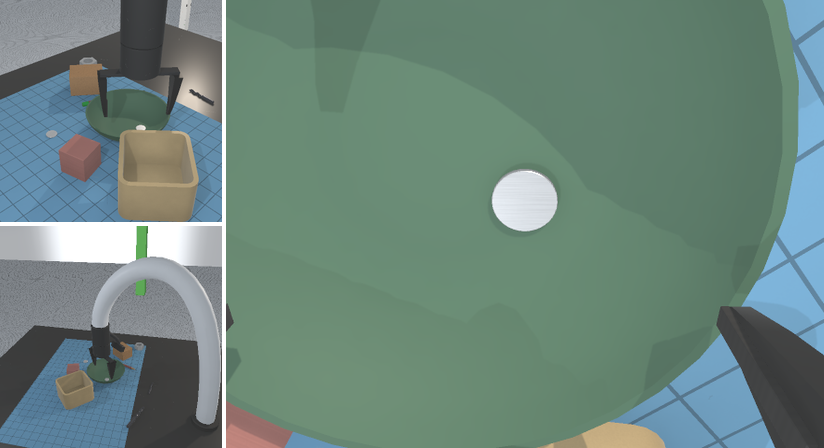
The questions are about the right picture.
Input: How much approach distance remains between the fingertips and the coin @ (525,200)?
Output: 3.8 centimeters.
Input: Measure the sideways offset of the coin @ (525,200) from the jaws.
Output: Right 1.1 centimeters.
